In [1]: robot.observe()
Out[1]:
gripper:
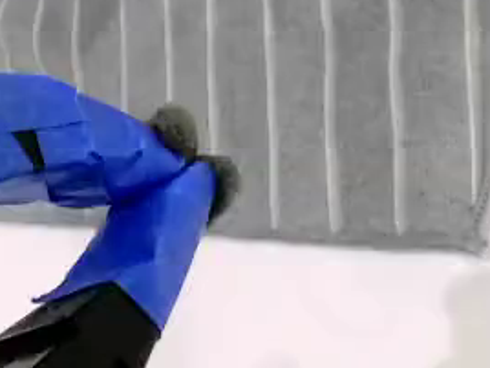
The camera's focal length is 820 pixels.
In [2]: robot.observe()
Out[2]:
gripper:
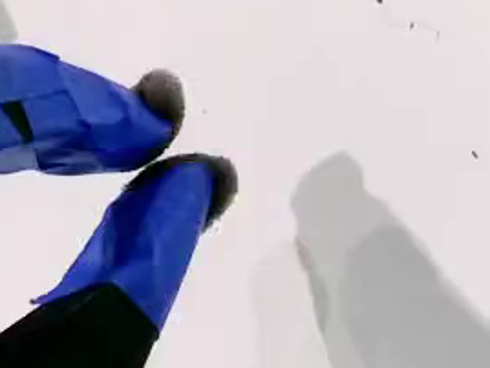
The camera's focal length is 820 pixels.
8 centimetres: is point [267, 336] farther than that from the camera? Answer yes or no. Yes
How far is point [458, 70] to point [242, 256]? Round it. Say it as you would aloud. Seven centimetres
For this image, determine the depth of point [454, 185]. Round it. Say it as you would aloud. Thirteen centimetres
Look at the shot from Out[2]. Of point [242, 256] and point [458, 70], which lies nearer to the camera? Point [458, 70]
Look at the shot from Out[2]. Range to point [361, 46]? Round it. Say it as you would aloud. Fifteen centimetres
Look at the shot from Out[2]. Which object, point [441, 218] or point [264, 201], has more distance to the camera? Point [264, 201]
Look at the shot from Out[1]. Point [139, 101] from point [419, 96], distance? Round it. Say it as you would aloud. Thirteen centimetres
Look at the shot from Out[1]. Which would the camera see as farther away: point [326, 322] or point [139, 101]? Point [139, 101]
